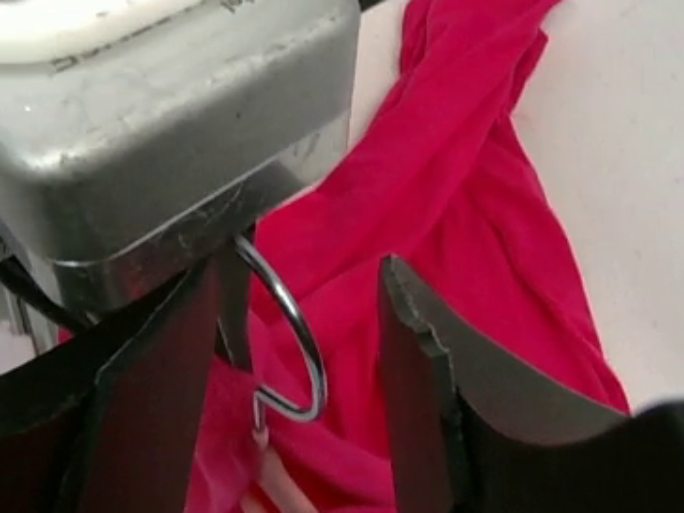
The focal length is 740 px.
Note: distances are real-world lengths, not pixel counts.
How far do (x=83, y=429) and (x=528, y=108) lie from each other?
0.434 metres

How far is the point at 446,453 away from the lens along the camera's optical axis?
74 mm

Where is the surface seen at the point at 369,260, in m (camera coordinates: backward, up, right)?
(-0.432, -0.001, 0.016)

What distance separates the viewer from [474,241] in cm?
43.5

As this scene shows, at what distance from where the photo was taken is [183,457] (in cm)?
11.7

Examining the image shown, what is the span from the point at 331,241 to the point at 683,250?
203 mm

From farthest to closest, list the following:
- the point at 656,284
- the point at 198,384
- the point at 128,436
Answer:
the point at 656,284, the point at 198,384, the point at 128,436

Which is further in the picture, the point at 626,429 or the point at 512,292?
the point at 512,292

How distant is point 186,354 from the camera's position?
0.116m

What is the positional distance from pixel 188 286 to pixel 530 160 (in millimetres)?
364

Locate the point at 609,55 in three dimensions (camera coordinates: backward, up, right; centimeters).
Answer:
(-46.7, 13.0, 17.3)

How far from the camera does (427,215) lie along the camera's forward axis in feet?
1.412

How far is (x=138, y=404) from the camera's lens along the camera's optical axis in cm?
8.8

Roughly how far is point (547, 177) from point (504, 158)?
31 millimetres

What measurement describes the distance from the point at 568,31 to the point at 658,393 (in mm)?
232

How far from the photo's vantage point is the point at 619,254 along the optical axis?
1.413 feet

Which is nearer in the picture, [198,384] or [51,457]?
[51,457]

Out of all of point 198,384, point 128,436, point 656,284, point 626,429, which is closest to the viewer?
point 626,429

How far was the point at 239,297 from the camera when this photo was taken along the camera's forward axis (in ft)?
0.614

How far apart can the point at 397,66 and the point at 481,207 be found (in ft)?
0.372

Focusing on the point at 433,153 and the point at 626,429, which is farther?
the point at 433,153

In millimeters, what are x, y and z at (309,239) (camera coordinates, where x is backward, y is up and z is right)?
(-427, 10, -19)

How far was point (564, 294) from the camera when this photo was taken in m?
0.418
